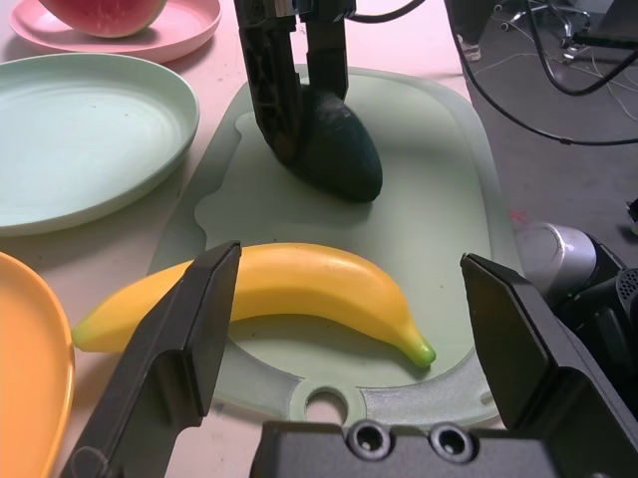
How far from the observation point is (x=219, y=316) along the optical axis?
0.340 ft

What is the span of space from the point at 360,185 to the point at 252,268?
10.0 centimetres

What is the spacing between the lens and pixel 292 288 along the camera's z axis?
0.17 meters

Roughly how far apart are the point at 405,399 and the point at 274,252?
0.285 ft

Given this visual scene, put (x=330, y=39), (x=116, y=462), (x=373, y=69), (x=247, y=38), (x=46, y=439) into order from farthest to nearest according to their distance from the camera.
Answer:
(x=373, y=69)
(x=330, y=39)
(x=247, y=38)
(x=46, y=439)
(x=116, y=462)

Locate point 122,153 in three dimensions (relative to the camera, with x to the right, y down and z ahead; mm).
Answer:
(-138, -61, 273)

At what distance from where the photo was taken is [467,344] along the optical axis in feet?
0.63

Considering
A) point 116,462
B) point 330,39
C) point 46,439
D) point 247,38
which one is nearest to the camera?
point 116,462

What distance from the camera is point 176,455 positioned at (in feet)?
0.51

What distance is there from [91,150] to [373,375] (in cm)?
24.2

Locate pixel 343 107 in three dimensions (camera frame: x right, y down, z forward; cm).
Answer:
(1.5, -8.5, 24.8)

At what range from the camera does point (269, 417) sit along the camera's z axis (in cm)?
16.5

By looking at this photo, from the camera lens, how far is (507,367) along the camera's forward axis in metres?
0.09

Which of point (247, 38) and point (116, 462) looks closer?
point (116, 462)

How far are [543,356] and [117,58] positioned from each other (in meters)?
0.36

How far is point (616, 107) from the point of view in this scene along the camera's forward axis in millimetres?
1940

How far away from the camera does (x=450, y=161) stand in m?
0.29

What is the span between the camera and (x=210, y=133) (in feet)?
0.99

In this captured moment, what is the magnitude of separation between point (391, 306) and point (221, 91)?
0.26 m

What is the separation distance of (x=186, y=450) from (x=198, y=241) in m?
0.11

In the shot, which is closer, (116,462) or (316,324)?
(116,462)

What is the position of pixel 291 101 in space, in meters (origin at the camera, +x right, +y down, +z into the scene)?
(-0.016, -0.080, 0.223)

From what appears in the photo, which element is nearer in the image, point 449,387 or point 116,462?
point 116,462
